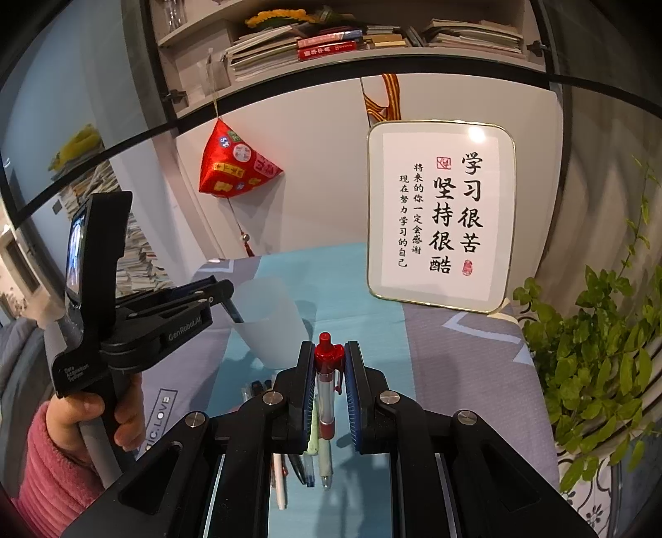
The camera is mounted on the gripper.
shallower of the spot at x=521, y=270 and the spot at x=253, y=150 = the spot at x=253, y=150
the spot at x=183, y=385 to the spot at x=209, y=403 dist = 6 cm
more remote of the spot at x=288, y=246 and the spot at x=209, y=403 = the spot at x=288, y=246
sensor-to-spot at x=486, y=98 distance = 38 cm
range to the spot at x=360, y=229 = 68 cm
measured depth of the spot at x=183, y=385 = 30 cm
